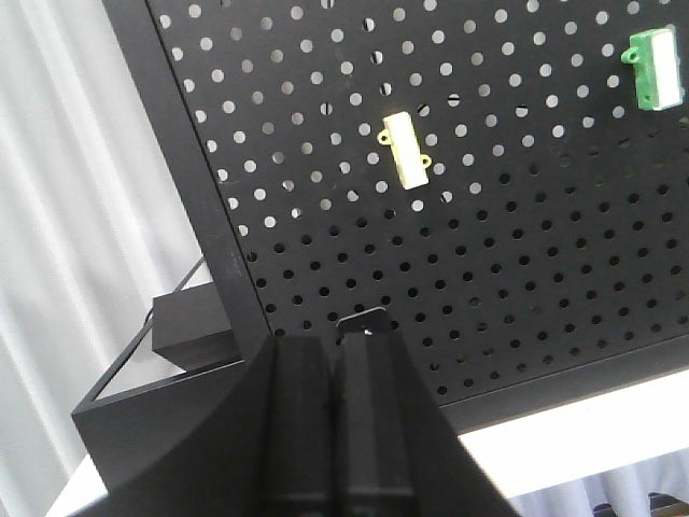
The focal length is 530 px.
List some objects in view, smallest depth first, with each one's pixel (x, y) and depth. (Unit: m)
- black pegboard: [489, 176], 0.275 m
- black box: [192, 329], 0.342 m

